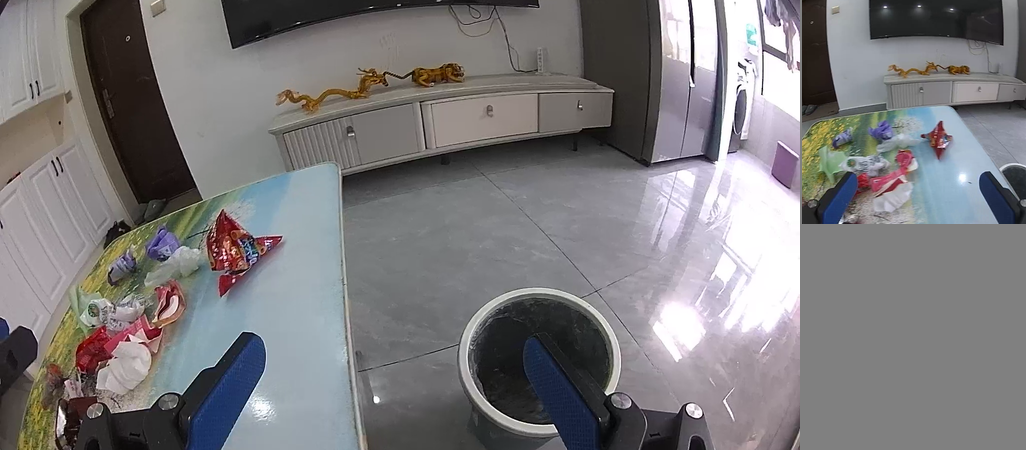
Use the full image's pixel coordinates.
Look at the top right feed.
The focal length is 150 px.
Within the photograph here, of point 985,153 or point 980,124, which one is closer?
point 985,153

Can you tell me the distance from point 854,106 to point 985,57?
1.72m

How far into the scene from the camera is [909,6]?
1.17 meters

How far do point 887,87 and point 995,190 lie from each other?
4.175ft

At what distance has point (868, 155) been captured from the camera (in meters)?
0.34

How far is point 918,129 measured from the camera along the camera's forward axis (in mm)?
435

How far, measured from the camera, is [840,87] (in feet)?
4.89

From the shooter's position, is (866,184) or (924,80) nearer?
(866,184)

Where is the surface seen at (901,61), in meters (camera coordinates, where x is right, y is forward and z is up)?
(-0.132, 1.480, 0.541)

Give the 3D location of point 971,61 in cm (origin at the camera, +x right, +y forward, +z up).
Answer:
(69.0, 160.0, 63.1)

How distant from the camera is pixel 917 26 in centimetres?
128.5

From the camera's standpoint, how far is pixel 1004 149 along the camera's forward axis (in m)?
0.98

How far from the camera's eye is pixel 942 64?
5.116 feet

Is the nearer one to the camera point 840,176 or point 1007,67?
point 840,176

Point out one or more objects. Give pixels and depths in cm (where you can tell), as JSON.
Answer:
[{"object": "white tissue", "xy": [895, 199], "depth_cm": 20.4}, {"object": "white printed bag", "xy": [864, 165], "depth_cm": 25.4}, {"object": "red snack bag", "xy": [938, 139], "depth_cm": 32.2}, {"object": "table", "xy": [944, 207], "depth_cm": 20.6}, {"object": "clear bag", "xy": [897, 142]}, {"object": "green plastic bag", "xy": [830, 161], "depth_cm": 26.6}]

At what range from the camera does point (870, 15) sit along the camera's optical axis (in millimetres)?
1150

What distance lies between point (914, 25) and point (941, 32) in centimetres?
29.3

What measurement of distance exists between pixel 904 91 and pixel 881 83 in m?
0.38
